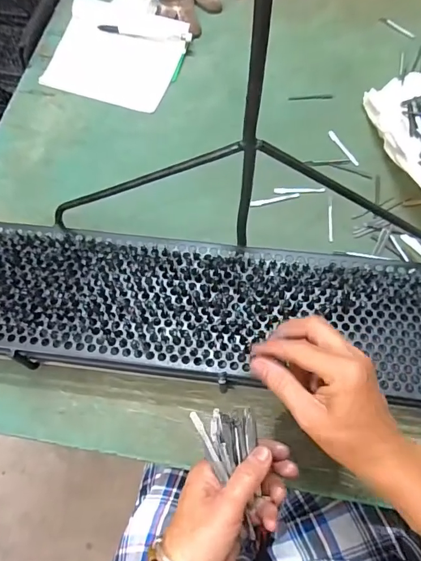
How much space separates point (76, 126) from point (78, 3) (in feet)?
0.813

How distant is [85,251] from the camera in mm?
443

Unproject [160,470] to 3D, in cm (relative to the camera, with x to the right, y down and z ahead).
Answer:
(-5.8, 22.1, 47.6)

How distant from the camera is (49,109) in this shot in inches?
24.57

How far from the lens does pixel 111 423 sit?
43.7 centimetres

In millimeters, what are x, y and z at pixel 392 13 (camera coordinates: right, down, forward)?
(312, -457, 702)

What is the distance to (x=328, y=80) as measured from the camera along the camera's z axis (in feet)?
2.052

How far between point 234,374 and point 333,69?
0.511m

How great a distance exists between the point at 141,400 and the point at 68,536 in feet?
2.315

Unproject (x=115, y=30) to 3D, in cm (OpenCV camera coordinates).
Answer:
(-15.6, -41.1, 67.2)

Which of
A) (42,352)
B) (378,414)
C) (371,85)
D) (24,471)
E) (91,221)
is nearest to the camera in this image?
(378,414)

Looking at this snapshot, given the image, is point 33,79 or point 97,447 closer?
point 97,447

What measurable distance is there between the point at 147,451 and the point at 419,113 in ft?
1.949

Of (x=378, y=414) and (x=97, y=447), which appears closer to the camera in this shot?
(x=378, y=414)

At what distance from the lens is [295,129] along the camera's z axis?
0.602m

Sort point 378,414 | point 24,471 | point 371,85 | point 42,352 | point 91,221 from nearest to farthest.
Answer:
point 378,414
point 42,352
point 91,221
point 371,85
point 24,471

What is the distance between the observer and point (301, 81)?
62.6 cm

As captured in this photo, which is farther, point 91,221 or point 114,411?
point 91,221

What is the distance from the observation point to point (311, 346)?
1.072 ft

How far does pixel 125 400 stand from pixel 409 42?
2.313 ft

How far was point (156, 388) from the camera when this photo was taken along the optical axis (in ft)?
1.484

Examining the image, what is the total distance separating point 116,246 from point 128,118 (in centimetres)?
27.3

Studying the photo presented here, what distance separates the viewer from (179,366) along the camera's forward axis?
15.53 inches
